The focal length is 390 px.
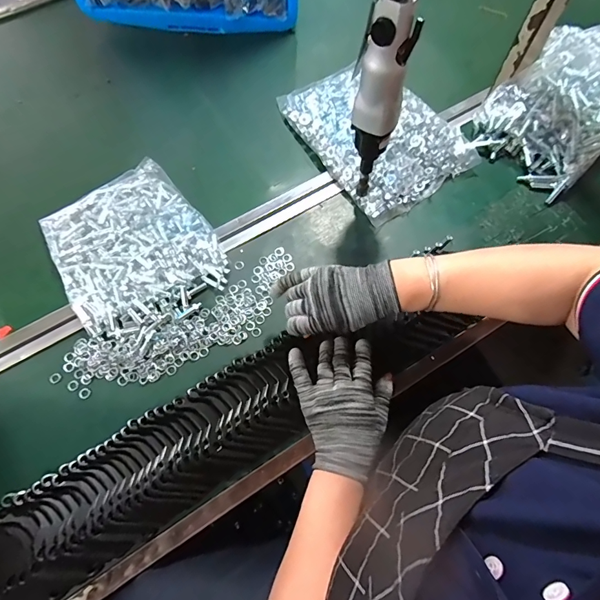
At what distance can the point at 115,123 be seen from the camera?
24.80 inches

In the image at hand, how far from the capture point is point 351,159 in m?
0.561

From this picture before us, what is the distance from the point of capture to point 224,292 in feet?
1.717

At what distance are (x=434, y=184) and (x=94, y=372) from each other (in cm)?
53.3

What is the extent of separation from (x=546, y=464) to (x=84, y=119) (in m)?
0.759

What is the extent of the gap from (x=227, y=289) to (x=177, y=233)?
0.336 ft

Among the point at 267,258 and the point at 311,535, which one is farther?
the point at 267,258

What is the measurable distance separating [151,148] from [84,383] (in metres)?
0.363

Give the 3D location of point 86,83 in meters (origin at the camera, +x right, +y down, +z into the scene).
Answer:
(-0.367, -0.372, 0.680)

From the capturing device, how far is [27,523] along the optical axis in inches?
15.91

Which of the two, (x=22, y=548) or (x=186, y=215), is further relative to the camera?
(x=186, y=215)

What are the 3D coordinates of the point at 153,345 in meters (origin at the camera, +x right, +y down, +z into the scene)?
(-0.184, 0.058, 0.490)

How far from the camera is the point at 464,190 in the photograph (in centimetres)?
58.5

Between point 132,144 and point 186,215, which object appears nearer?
point 186,215

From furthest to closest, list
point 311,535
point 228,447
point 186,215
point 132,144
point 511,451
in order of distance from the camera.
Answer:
point 132,144 → point 186,215 → point 228,447 → point 311,535 → point 511,451

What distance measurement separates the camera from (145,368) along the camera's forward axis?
1.598 ft

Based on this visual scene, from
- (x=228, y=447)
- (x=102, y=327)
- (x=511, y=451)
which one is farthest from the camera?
(x=102, y=327)

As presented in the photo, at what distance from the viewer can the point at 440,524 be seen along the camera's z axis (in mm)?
232

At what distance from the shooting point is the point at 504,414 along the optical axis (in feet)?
0.896

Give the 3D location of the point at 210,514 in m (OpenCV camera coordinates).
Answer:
(-0.101, 0.241, 0.434)

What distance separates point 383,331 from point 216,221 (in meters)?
0.281

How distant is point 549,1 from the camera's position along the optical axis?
47.2cm

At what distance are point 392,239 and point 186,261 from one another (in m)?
0.291
